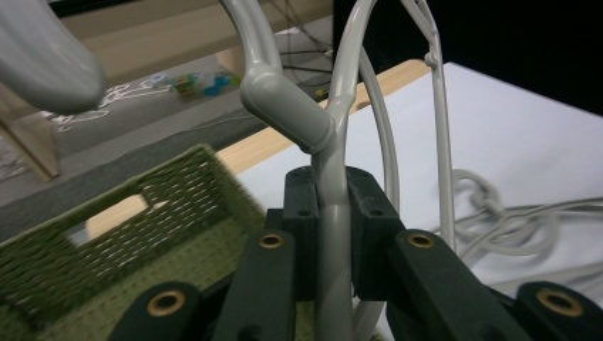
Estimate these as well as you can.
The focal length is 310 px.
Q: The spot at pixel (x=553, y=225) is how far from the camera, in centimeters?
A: 39.9 cm
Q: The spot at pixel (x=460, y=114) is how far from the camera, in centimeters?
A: 57.4 cm
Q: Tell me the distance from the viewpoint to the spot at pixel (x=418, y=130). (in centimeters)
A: 55.4 cm
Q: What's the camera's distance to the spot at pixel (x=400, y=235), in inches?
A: 2.9 in
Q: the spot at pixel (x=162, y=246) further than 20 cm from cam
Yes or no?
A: yes
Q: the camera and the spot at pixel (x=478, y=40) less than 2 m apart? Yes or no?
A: yes
